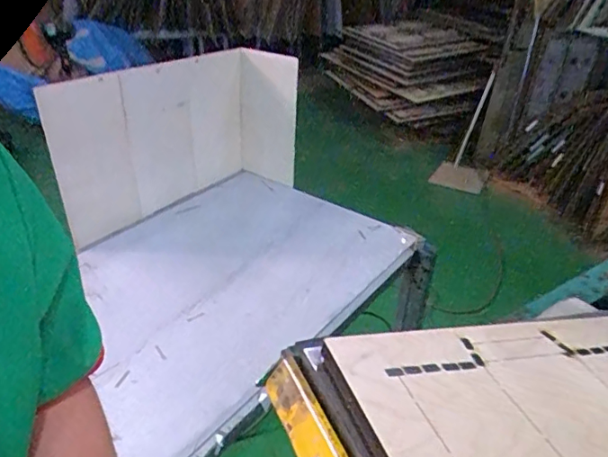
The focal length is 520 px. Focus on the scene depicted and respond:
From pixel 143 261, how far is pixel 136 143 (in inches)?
13.29

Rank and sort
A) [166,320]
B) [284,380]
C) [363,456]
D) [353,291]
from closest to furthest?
1. [363,456]
2. [284,380]
3. [166,320]
4. [353,291]

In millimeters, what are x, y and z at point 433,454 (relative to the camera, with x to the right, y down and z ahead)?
(113, 198, 456)

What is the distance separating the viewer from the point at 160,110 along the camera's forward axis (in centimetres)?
137.1

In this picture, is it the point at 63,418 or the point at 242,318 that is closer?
the point at 63,418

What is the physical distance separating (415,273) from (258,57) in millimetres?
730

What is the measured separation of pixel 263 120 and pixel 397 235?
0.51 m

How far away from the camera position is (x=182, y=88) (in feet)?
4.63

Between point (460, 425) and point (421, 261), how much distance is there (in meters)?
0.94

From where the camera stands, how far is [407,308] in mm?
1520

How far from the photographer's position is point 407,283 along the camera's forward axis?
1481 millimetres

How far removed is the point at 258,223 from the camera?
1.46m

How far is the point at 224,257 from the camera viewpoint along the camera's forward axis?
1.29 metres

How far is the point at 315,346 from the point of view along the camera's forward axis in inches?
23.29

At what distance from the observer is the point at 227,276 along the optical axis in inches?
48.05

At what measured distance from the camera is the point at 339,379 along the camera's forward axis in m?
0.54

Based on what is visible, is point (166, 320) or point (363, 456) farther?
point (166, 320)

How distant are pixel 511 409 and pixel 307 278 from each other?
779 mm

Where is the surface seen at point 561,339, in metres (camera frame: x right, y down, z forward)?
(0.333, 0.144, 0.673)

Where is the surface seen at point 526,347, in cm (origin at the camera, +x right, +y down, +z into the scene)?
(27.3, 14.6, 63.9)

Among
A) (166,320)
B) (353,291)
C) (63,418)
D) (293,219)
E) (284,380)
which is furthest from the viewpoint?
(293,219)

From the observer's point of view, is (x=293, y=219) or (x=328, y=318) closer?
(x=328, y=318)

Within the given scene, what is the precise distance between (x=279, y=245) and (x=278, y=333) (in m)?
0.38
